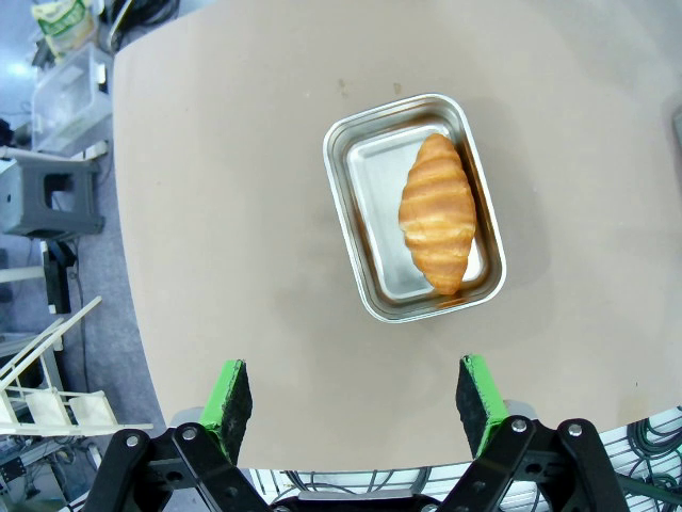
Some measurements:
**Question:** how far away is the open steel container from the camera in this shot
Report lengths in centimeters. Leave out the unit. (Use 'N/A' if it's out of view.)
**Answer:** 34.5

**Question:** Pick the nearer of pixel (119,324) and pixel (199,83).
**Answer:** pixel (199,83)

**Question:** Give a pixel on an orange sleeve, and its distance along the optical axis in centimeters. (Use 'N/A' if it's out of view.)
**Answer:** N/A

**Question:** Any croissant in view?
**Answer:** yep

